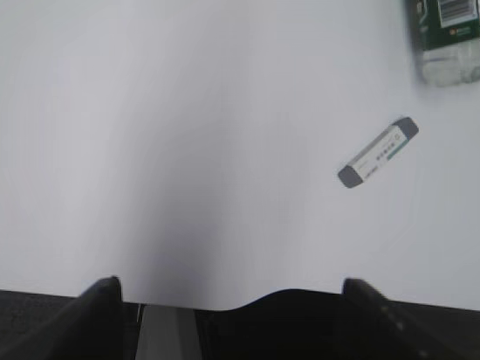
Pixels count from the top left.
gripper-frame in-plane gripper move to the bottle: 14.5 cm to the right and 7.4 cm up.
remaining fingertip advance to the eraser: 21.1 cm.
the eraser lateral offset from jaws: 12.3 cm to the right.
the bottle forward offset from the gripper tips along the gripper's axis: 19.2 cm.
